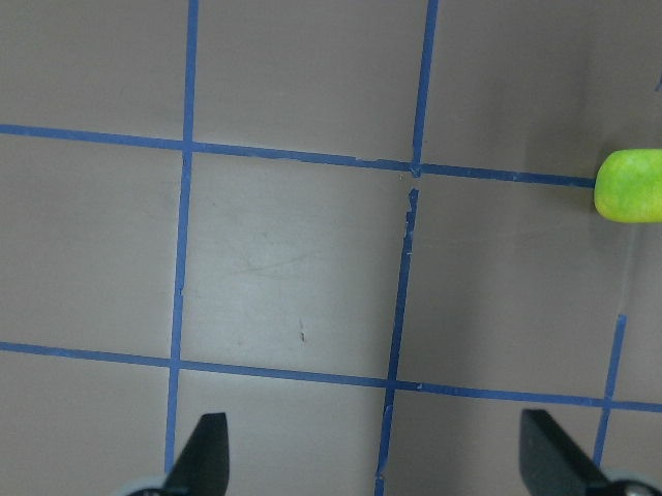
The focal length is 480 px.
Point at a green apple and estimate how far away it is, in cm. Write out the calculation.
Pixel: (628, 181)
Endpoints: (627, 150), (627, 221)
Size in the image = 221 - 150 = 71 px
Real size ~ 6.7 cm
Distance from the camera = focal length * real size / size in the image = 480 * 6.7 / 71 = 45.3 cm
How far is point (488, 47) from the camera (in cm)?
48.0
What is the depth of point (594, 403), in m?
0.525
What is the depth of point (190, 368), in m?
0.528
